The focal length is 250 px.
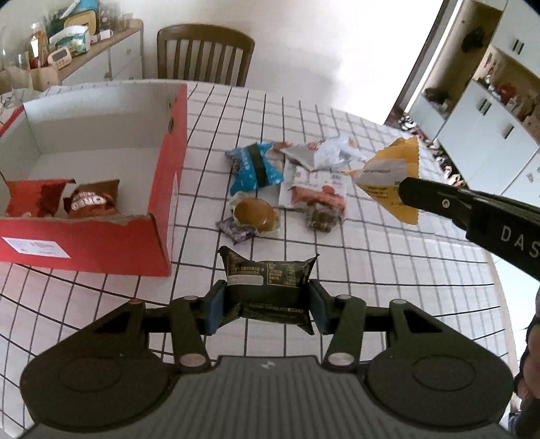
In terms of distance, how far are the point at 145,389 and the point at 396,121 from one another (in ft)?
9.612

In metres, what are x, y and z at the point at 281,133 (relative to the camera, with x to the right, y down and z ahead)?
(0.026, -0.154, 0.408)

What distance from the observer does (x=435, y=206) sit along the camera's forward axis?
13.4cm

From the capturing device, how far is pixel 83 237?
0.500 ft

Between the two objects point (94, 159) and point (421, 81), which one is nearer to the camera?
point (94, 159)

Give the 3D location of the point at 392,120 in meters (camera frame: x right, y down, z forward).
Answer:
(1.359, -1.126, 2.322)

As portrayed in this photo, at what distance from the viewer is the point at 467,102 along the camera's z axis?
1.519 metres

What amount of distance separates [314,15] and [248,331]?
1.101 meters

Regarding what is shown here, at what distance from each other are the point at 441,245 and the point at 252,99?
439 mm

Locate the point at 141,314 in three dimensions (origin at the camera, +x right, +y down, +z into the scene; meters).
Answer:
(-0.045, 0.032, 0.079)

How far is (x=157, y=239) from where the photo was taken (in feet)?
0.569

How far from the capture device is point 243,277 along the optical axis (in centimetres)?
13.0

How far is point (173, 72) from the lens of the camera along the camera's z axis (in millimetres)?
925

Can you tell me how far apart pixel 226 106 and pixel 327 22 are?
775 mm

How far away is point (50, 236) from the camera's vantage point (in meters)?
0.146

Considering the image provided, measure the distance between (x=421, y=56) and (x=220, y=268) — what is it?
124.45 inches

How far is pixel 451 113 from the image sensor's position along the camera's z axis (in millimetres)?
1754

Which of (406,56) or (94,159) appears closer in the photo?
(94,159)

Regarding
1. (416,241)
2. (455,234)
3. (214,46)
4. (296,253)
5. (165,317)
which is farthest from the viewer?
(214,46)

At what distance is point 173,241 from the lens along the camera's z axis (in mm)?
256

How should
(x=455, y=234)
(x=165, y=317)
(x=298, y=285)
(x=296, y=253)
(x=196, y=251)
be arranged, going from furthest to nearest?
(x=455, y=234) > (x=296, y=253) > (x=196, y=251) > (x=298, y=285) > (x=165, y=317)

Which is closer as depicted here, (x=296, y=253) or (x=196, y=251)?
(x=196, y=251)

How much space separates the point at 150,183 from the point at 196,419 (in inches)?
11.80
